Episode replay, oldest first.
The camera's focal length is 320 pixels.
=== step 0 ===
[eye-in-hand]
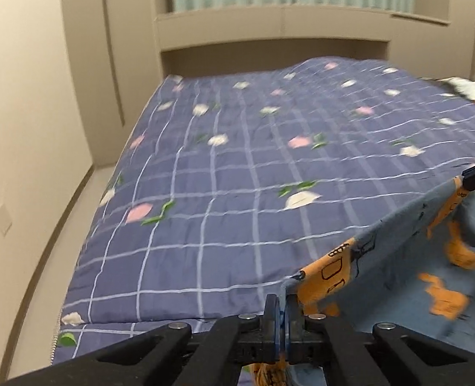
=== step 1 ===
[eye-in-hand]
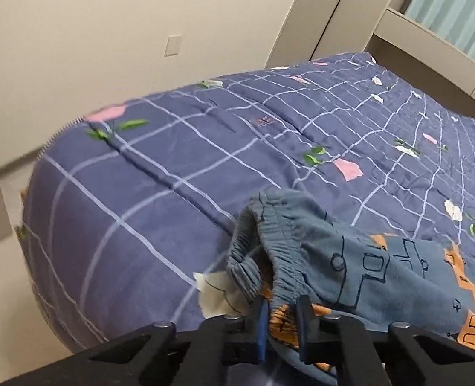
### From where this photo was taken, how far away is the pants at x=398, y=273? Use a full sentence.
The camera sees the pants at x=398, y=273 at a depth of 0.177 metres.

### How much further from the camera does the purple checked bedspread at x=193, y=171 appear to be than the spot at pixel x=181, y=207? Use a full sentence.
The range offset of the purple checked bedspread at x=193, y=171 beyond the spot at pixel x=181, y=207 is 0.039 metres.

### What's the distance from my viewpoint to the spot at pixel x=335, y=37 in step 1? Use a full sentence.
The range from the camera to the spot at pixel x=335, y=37 in step 1 is 1.775 metres.

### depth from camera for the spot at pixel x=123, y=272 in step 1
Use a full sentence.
The spot at pixel x=123, y=272 in step 1 lies at roughly 0.188 metres from the camera.

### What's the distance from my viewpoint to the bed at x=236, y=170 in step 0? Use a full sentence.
The depth of the bed at x=236, y=170 in step 0 is 0.559 metres.

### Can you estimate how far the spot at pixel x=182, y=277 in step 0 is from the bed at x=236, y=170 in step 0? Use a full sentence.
The distance separating the bed at x=236, y=170 in step 0 and the spot at pixel x=182, y=277 in step 0 is roughly 0.255 metres.

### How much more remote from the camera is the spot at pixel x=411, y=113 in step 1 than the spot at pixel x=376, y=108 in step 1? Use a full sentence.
The depth of the spot at pixel x=411, y=113 in step 1 exceeds that of the spot at pixel x=376, y=108 in step 1 by 0.128 metres.

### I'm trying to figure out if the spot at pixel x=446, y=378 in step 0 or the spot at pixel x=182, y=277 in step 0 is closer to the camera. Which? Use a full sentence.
From the camera's viewpoint, the closer of the spot at pixel x=446, y=378 in step 0 and the spot at pixel x=182, y=277 in step 0 is the spot at pixel x=446, y=378 in step 0.

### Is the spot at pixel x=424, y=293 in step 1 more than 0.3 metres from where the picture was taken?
No.

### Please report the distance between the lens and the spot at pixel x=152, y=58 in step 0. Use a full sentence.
Along the camera's viewing axis, the spot at pixel x=152, y=58 in step 0 is 1.659 metres out.

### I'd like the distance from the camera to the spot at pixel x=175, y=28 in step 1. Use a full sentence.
The z-distance from the camera to the spot at pixel x=175, y=28 in step 1 is 1.247 metres.

